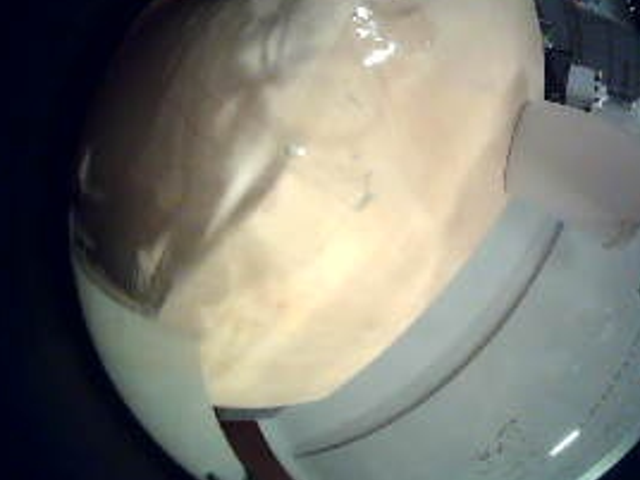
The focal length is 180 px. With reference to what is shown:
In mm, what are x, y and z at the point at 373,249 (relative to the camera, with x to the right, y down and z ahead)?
(39, 8, 130)

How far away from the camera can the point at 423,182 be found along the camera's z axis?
0.359ft

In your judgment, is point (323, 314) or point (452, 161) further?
point (323, 314)

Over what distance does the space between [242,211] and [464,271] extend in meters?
0.753

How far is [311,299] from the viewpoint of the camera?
0.449 ft

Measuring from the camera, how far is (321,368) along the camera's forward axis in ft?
0.738

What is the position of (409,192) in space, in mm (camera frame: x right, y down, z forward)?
(61, -33, 110)

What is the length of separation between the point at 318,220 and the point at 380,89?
7.7 cm

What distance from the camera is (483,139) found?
0.102 metres

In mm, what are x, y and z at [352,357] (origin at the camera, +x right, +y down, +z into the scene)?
(34, 173, 242)

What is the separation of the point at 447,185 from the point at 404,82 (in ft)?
0.310

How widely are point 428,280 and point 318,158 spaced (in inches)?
8.24

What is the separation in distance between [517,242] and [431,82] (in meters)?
0.765

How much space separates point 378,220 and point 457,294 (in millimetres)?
672

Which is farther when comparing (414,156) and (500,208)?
(500,208)

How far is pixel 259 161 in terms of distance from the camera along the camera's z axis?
0.248 ft

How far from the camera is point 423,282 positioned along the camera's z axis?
20.2cm

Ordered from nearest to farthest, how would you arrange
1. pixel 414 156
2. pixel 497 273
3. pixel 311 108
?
pixel 311 108 < pixel 414 156 < pixel 497 273

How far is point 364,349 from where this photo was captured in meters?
0.245

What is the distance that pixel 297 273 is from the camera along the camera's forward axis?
0.118 metres

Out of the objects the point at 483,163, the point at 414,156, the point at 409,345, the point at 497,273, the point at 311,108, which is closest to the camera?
the point at 311,108

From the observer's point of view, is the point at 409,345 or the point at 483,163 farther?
the point at 409,345

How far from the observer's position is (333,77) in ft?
0.199
